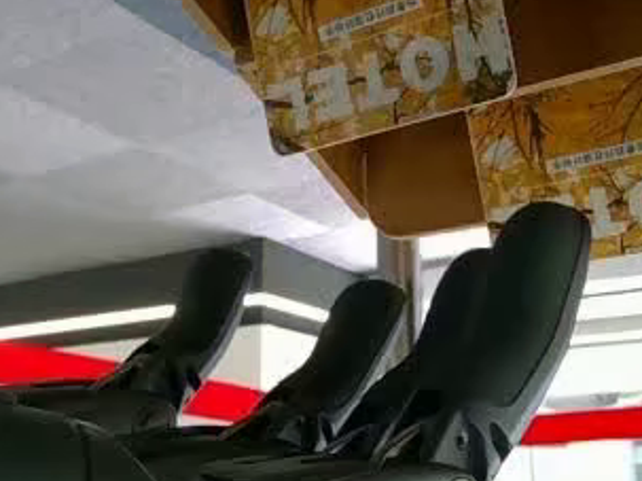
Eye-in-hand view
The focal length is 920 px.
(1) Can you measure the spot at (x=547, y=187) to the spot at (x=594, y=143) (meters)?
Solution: approximately 0.011 meters
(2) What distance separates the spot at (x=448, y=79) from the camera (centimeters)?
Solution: approximately 14.2 centimeters
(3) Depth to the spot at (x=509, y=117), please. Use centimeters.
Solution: approximately 16.4 centimeters
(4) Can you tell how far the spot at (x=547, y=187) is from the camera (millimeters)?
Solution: approximately 162 millimeters
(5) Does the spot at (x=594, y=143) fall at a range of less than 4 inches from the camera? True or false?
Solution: false
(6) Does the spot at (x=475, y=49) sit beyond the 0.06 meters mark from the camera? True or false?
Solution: true
